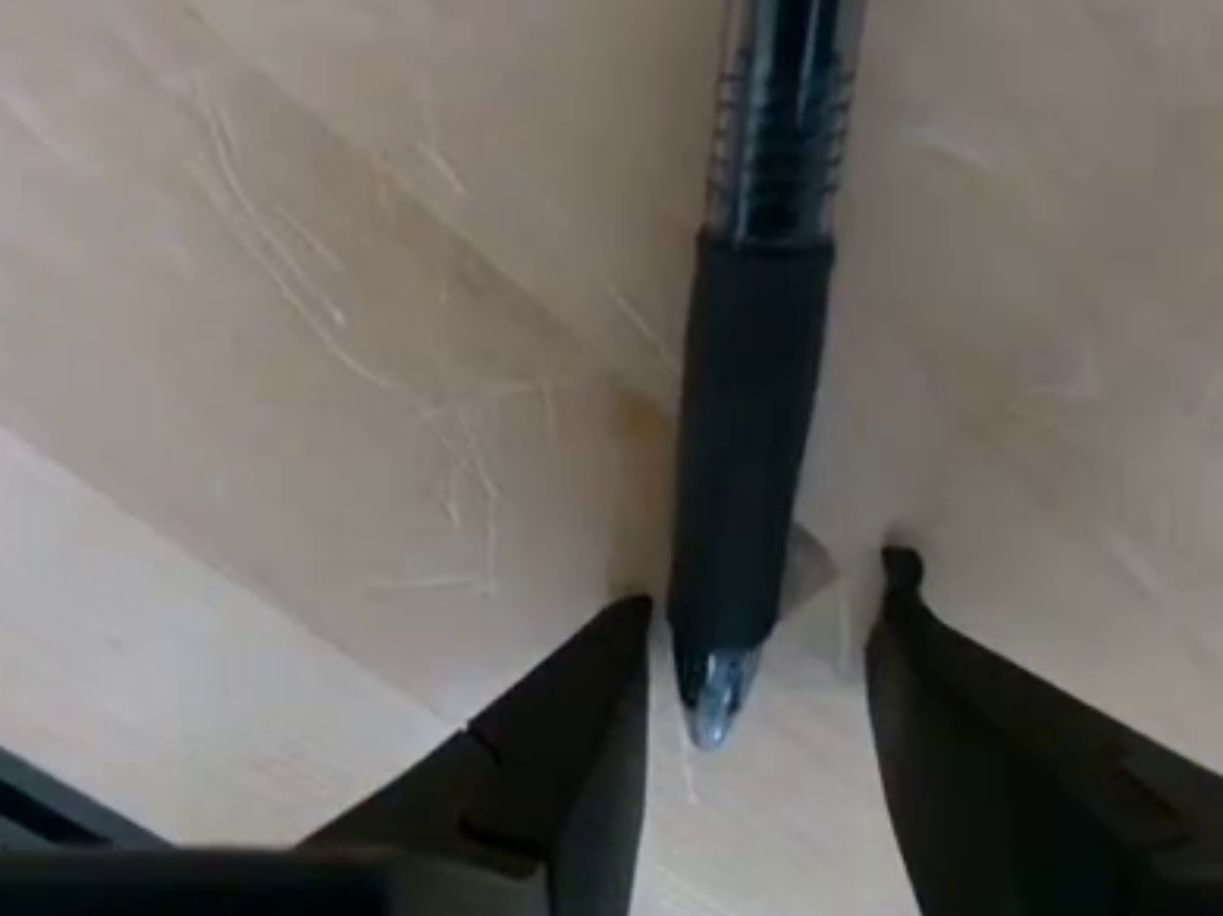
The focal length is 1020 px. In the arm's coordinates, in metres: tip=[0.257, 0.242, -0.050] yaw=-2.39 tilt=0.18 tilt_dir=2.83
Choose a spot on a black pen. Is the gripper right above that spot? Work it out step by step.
Black pen: pixel (713, 581)
Spot straight below the gripper: (758, 638)
Gap right in the picture ≈ -0.007 m
Gap up in the picture ≈ 0.012 m
Picture right, in the arm's axes = (cos(yaw), sin(yaw)) = (cos(-2.39), sin(-2.39)) = (-0.731, -0.683)
Picture up, in the arm's axes = (-sin(yaw), cos(yaw)) = (0.683, -0.731)
Move = gap right * picture right + gap up * picture up = -0.007 * (-0.731, -0.683) + 0.012 * (0.683, -0.731) = (0.013, -0.004) m
Target = tip + move = (0.257, 0.242) + (0.013, -0.004) = (0.270, 0.238) m
Length of the move = sqrt(0.013^2 + (-0.004)^2) = 0.014 m
Lined up (within 0.02 m)? 0.014 < 0.02, so yes
